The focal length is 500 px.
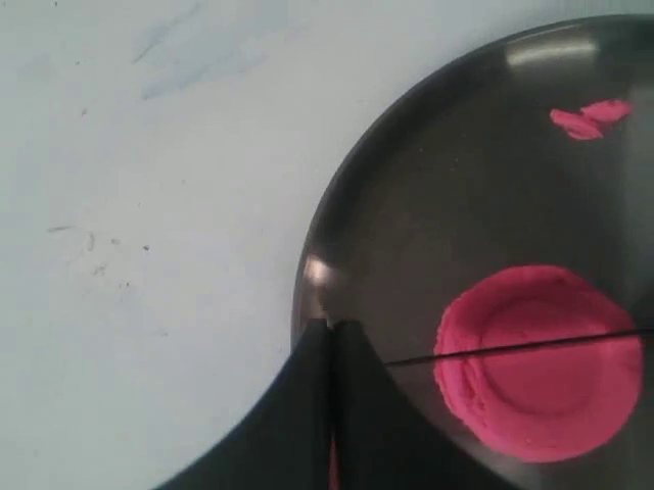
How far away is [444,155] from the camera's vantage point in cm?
23.2

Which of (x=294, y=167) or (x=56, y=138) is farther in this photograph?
(x=56, y=138)

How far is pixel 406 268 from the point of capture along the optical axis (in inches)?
8.62

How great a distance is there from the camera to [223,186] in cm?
26.4

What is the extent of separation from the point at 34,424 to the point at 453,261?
0.694ft

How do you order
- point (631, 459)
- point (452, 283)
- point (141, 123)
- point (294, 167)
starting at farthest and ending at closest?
1. point (141, 123)
2. point (294, 167)
3. point (452, 283)
4. point (631, 459)

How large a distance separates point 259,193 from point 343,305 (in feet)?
0.250

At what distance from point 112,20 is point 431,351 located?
0.293m

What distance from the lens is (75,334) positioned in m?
0.255

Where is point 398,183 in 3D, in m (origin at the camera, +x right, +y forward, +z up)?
(0.033, 0.232, 0.018)

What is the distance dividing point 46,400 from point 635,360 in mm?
252

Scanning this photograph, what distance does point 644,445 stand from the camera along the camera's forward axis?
0.573 ft

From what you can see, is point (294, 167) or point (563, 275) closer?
point (563, 275)

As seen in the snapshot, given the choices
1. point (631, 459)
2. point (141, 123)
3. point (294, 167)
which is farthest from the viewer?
point (141, 123)

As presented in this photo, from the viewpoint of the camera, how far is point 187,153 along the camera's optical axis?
279mm

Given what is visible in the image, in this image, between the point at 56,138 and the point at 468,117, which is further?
the point at 56,138

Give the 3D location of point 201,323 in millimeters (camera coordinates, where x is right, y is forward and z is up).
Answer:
(-58, 238, -48)

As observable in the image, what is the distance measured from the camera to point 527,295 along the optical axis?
0.177 meters

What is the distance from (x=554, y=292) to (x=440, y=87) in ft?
0.367

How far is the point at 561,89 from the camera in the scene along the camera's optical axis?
0.743ft

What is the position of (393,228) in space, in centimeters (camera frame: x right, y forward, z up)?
(3.1, 22.6, -0.3)

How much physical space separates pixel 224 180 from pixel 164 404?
113 mm

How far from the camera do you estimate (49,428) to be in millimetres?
240
